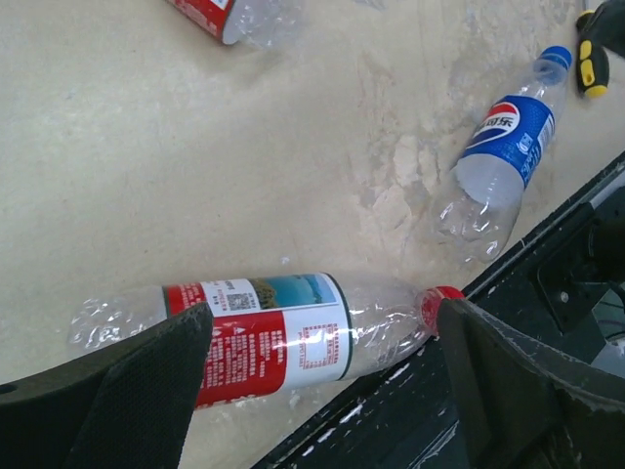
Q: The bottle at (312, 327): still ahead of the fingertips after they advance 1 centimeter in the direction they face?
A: Yes
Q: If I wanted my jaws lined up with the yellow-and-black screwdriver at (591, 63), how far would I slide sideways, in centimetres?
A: right by 26.2
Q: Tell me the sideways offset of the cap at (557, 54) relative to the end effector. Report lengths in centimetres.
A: right by 19.4
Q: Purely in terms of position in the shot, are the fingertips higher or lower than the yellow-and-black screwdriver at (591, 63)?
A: Lower
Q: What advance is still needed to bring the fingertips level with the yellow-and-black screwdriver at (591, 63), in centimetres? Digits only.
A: 35.4
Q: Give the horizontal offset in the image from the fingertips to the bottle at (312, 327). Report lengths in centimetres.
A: left by 1.3
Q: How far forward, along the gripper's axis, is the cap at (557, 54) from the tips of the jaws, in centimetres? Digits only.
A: 29.8
